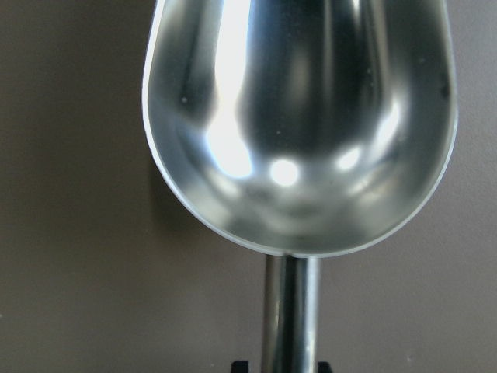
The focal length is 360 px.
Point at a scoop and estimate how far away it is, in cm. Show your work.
Position in the image: (299, 116)
Opposite edges: (169, 186), (436, 186)
Size in the image = 436 - 169 = 267 px
Physical size ≈ 10.2 cm
Distance = focal length · physical size / size in the image = 360 · 10.2 / 267 = 13.8 cm
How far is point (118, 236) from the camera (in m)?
0.154
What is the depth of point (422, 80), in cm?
14.1
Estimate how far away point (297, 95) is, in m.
0.141
